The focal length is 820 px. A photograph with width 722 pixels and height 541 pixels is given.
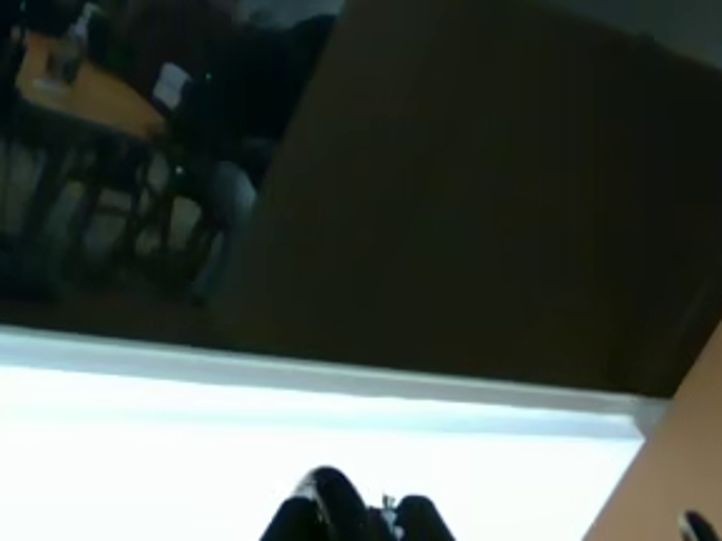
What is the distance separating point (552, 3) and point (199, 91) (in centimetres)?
28.2

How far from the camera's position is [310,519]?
0.09 metres

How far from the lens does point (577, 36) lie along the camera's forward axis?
634 mm

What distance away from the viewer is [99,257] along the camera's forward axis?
19.64 inches

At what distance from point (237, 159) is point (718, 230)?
0.61m

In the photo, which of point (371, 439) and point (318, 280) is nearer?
point (318, 280)

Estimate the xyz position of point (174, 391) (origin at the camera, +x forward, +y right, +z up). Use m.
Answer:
(0.510, -0.116, -0.075)

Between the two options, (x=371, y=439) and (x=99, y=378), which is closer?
(x=99, y=378)

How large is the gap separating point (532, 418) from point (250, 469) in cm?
33.8

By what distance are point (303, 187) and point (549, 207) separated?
10.21 inches

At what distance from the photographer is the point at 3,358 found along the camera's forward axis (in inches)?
17.48

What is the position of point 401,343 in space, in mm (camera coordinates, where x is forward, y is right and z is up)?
(693, 34, -61)

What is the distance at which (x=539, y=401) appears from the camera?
835 millimetres

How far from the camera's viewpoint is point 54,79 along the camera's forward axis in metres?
0.43

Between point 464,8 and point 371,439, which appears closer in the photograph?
point 464,8

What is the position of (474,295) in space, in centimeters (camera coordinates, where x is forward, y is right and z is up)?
(71.7, 9.8, -2.2)

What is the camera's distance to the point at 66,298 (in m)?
0.50

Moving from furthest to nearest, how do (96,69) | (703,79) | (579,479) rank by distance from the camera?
1. (579,479)
2. (703,79)
3. (96,69)

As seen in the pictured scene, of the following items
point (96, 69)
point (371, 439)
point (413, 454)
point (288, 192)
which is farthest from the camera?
point (413, 454)

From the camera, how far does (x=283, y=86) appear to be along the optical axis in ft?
1.68

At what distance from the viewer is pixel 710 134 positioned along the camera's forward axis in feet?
2.64

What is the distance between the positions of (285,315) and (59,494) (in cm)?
19.7

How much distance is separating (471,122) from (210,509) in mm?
341
